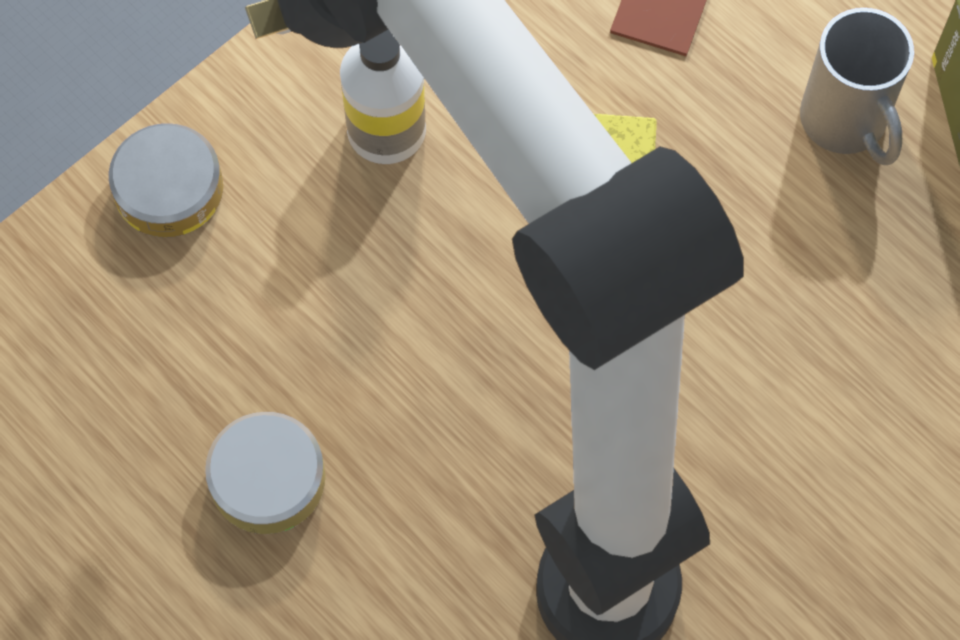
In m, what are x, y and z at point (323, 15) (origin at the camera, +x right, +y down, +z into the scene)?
(-0.093, -0.181, 1.228)

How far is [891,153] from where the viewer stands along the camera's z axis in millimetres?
1556

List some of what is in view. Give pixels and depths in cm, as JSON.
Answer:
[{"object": "mug", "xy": [851, 106], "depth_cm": 155.5}, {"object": "can", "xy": [265, 472], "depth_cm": 148.8}]

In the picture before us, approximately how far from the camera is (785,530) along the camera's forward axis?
1509 millimetres

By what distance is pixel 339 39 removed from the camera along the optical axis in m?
1.260

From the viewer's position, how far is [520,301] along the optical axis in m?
1.577

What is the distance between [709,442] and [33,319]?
51.9cm

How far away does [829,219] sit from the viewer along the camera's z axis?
63.14 inches

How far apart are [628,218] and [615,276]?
3.0 cm

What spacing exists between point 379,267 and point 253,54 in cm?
21.4

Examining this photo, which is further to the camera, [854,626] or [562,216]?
[854,626]

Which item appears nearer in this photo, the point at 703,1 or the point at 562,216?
the point at 562,216

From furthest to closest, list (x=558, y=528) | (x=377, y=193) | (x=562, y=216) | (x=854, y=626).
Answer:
(x=377, y=193)
(x=854, y=626)
(x=558, y=528)
(x=562, y=216)

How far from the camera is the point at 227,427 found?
1.503 metres

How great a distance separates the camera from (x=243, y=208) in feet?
5.267

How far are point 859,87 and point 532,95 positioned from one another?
54.6 cm

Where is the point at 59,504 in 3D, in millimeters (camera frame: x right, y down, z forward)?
(-308, 135, 1515)

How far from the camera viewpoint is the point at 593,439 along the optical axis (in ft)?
3.792
